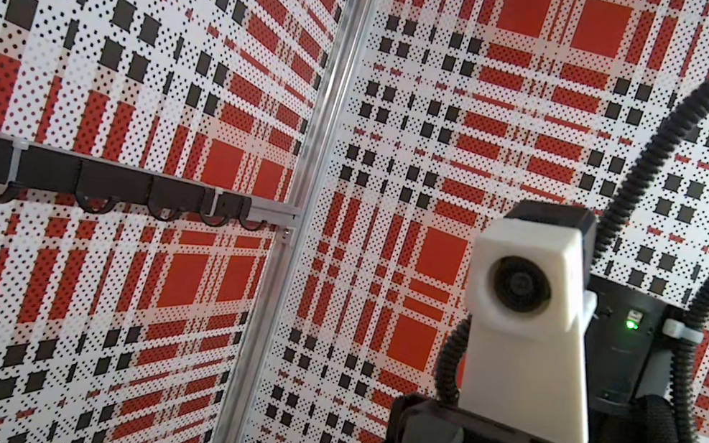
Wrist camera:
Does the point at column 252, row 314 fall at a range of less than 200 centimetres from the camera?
Yep
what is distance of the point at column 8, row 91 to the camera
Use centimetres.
Approximately 39.8 centimetres.
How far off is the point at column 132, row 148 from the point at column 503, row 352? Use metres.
0.453 metres or so.
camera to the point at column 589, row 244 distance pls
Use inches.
That's 6.3 inches.
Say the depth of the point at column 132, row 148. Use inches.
Approximately 20.4 inches.
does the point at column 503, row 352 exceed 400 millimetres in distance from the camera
Nope
